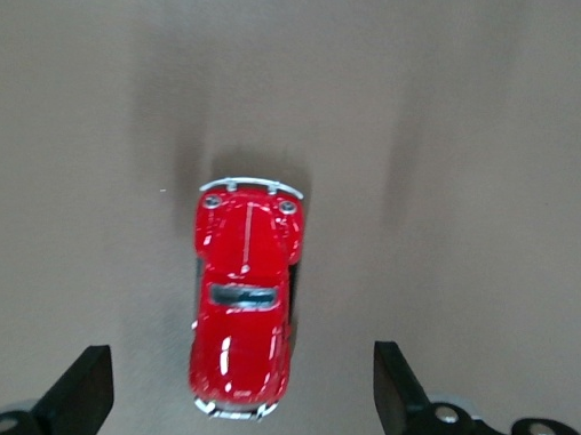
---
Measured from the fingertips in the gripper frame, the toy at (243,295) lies 0.1 inches to the left, 0.7 inches up and 0.6 inches forward.
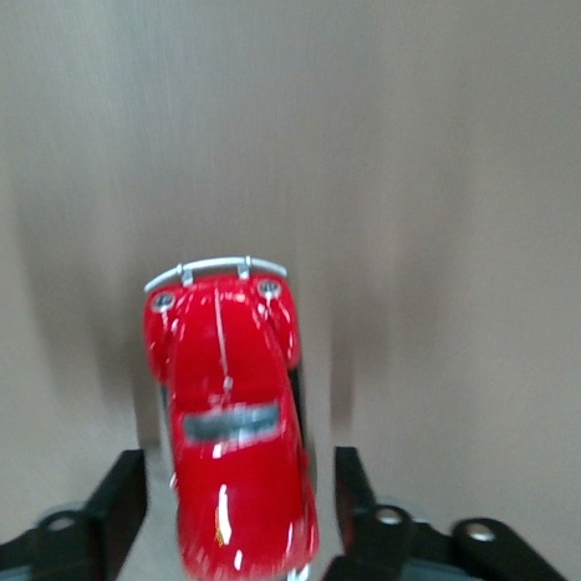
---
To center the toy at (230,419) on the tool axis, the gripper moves 0.0 inches to the left and 1.2 inches up.
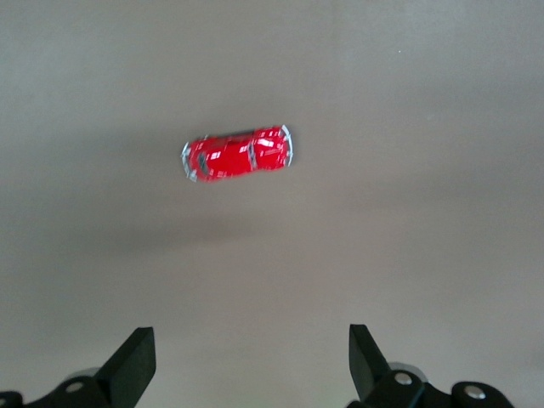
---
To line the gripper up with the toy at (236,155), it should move 1.2 inches to the left and 4.0 inches up.
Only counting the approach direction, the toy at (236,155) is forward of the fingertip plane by 7.4 inches.
